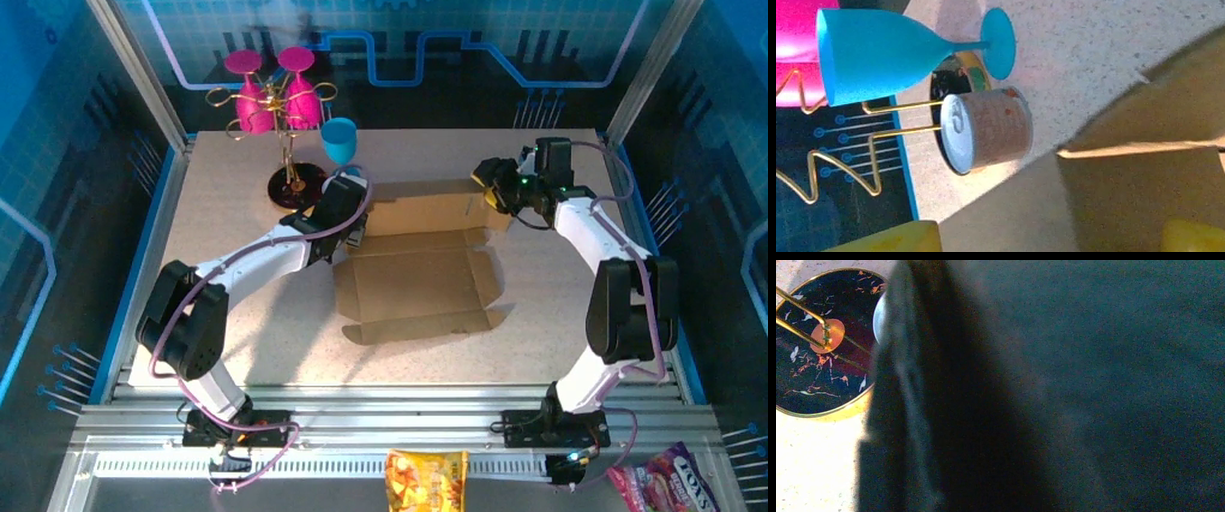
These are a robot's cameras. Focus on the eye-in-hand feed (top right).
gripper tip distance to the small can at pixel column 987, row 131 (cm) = 30.6
